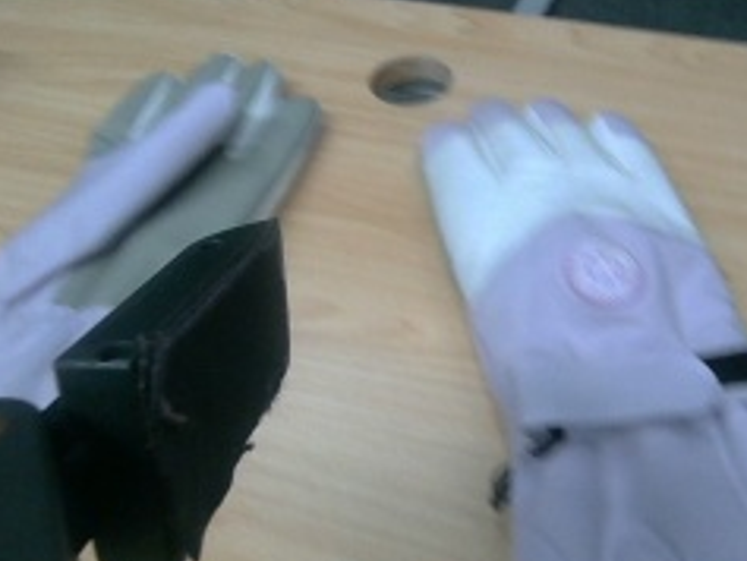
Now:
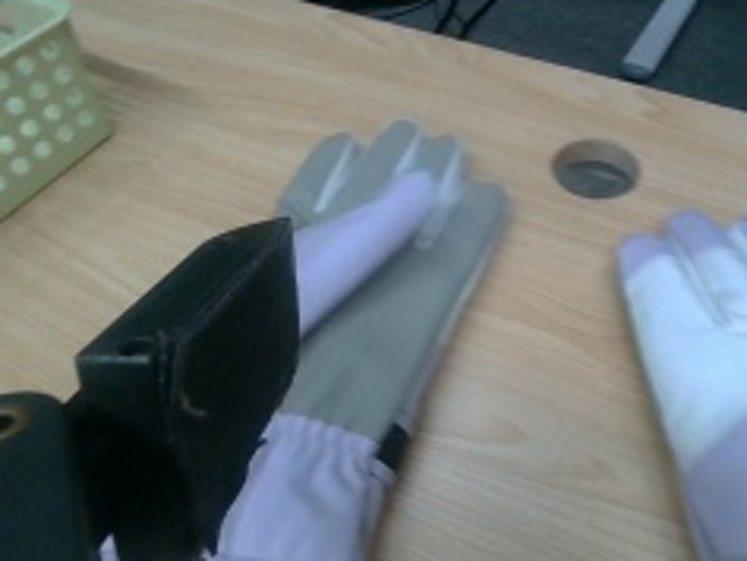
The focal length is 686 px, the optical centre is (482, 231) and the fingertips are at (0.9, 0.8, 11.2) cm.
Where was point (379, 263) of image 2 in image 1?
[183, 170]
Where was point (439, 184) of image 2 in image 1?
[249, 101]
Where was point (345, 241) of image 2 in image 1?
[144, 153]
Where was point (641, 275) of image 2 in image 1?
[438, 154]
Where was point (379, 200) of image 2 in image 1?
[178, 114]
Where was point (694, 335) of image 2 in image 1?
[478, 193]
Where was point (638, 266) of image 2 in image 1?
[435, 147]
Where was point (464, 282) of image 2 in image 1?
[274, 183]
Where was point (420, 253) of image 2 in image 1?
[231, 163]
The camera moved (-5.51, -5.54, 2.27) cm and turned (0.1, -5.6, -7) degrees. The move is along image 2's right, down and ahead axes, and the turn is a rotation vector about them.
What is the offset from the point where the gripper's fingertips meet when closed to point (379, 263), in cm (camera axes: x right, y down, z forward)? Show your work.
Same point in image 1: (183, 170)
Lens distortion: small
With the camera's turn undone = (183, 170) rotated by (-0.1, 5.6, 7) degrees = (269, 143)
Disparity in y = 143 - 263 = -120 px
Pixels from centre = 143 - 231 = -88 px
Depth = (focal length * move down - pixels from centre * move ahead) / disparity = (686 * (-5.54) - (-88) * 2.27) / (-120) = (-3800.44 - (-199.76)) / (-120) = -3600.68 / (-120) = 30.0 cm
Right of the camera = (x - centre x) * depth / focal length = (379 - 482) * 30.0 / 686 = -4.5 cm
Down from the camera = (y - centre y) * depth / focal length = (263 - 231) * 30.0 / 686 = 1.4 cm
Offset = (right, down, depth) - fingertips = (-4.5, 1.4, 30.0) - (0.9, 0.8, 11.2) = (-5.4, 0.6, 18.8) cm
Is that point where the fingertips would close? no
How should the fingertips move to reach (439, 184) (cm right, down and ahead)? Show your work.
Same point in image 1: (249, 101)
Lens distortion: small
With the camera's turn undone = (249, 101) rotated by (-0.1, 5.6, 7) degrees = (338, 83)
Disparity in x = 338 - 439 = -101 px
Pixels from centre = 338 - 482 = -144 px
Depth = (focal length * move right - pixels from centre * move ahead) / disparity = (686 * (-5.51) - (-144) * 2.27) / (-101) = (-3779.86 - (-326.88)) / (-101) = -3452.98 / (-101) = 34.2 cm
Right of the camera = (x - centre x) * depth / focal length = (439 - 482) * 34.2 / 686 = -2.1 cm
Down from the camera = (y - centre y) * depth / focal length = (184 - 231) * 34.2 / 686 = -2.3 cm
Offset = (right, down, depth) - fingertips = (-2.1, -2.3, 34.2) - (0.9, 0.8, 11.2) = (-3.0, -3.1, 23.0) cm
Is that point where the fingertips would close? no
